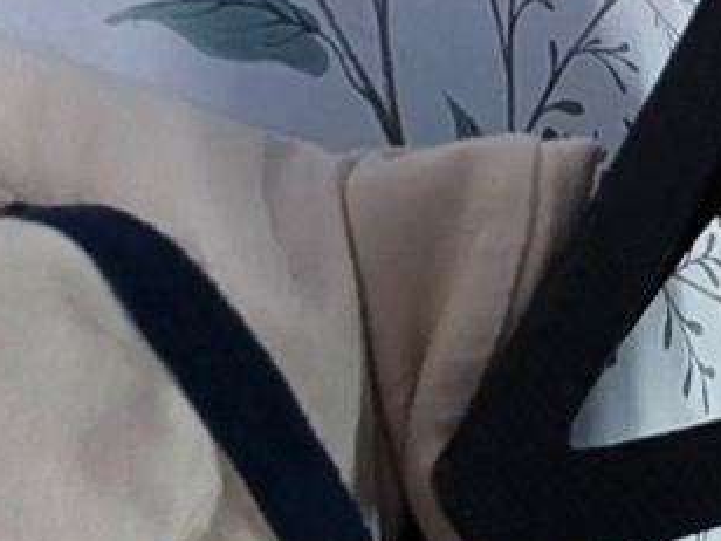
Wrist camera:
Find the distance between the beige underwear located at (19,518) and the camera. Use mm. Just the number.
64
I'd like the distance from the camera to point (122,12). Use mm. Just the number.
93
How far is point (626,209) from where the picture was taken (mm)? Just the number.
76
